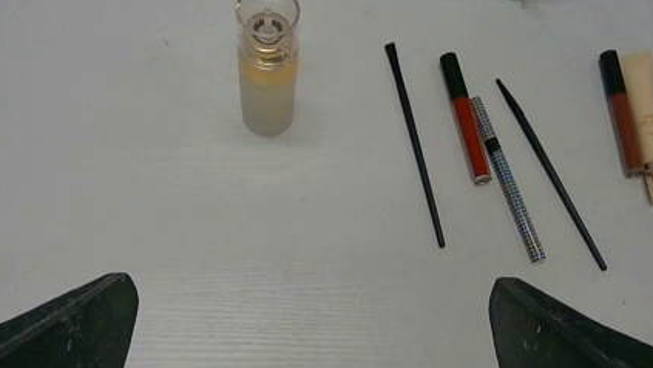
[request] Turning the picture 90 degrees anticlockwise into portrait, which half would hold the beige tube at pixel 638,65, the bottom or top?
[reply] top
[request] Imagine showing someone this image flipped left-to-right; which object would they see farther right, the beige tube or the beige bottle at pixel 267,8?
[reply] the beige bottle
